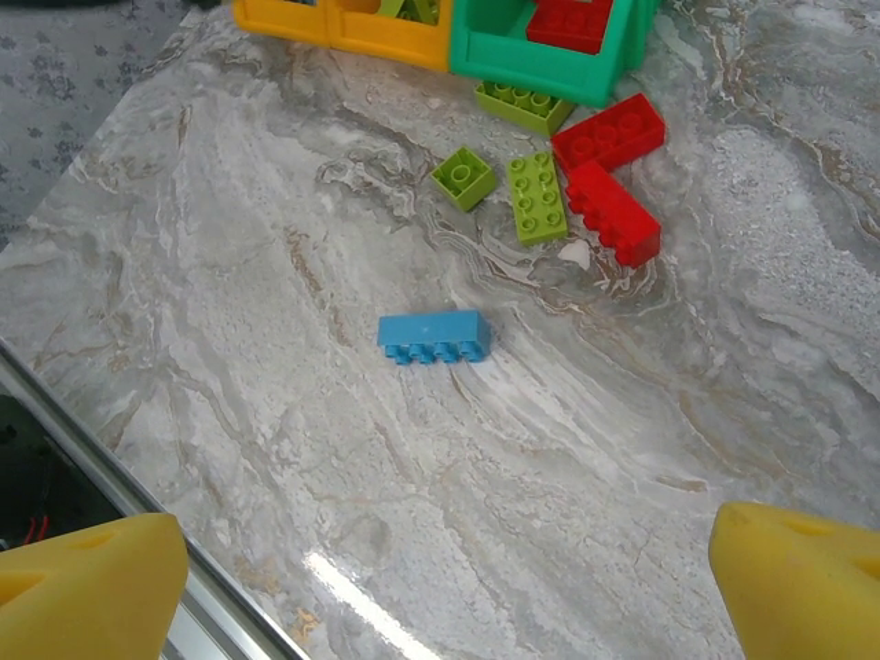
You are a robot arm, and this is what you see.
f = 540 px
Q1. With the camera turning rightward, would whatever is at the centre of the current view leave the shot later or earlier than the red lego located at 624,131?
A1. earlier

Q2. If y counts upward from the bottom of the image, does min(y of the glossy red brick located at 564,24, y of the red lego located at 624,131) equal the y of the glossy red brick located at 564,24?
A2. no

